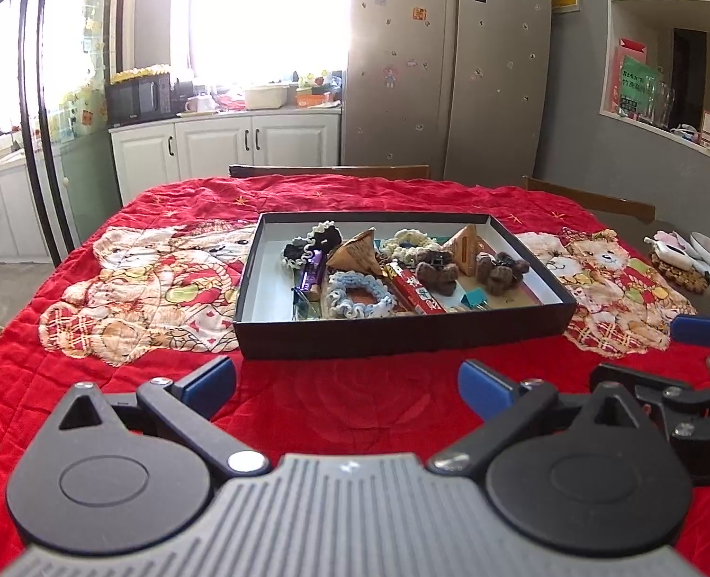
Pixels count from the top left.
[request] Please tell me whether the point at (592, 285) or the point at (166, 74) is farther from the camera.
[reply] the point at (166, 74)
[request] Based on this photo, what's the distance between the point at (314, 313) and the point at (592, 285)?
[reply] 36.1 cm
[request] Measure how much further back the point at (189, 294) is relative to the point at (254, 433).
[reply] 12.6 cm
